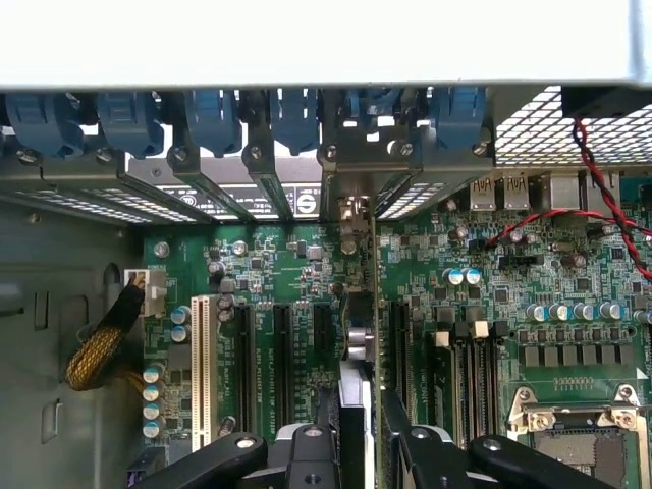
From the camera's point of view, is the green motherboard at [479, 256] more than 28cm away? nope
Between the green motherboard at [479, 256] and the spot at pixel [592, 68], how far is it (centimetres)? 15.9cm
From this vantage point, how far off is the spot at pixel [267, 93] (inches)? 3.9in
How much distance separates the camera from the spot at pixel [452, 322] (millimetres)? 214mm
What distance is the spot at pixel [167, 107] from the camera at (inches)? 4.0in
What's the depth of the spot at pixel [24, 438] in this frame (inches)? 5.4in
